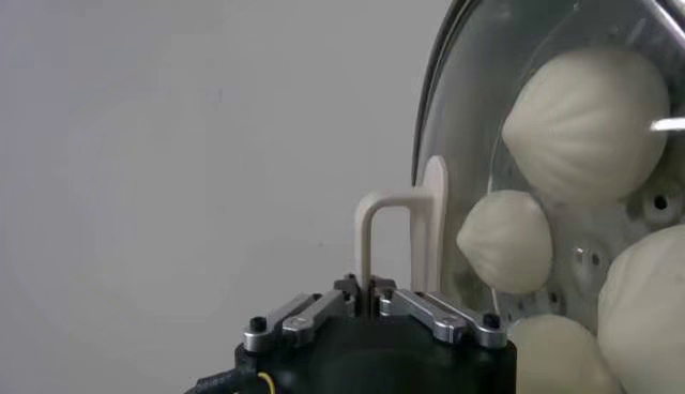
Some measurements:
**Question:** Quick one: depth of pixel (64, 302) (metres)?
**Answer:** 0.537 metres

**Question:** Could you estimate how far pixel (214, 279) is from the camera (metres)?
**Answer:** 0.535 metres

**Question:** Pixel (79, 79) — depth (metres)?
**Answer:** 0.504 metres

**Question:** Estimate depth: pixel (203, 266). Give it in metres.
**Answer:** 0.533 metres

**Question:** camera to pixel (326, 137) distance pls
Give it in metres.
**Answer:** 0.514 metres

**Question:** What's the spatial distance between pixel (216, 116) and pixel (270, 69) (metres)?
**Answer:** 0.103 metres

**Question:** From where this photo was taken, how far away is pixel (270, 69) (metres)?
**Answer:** 0.499 metres

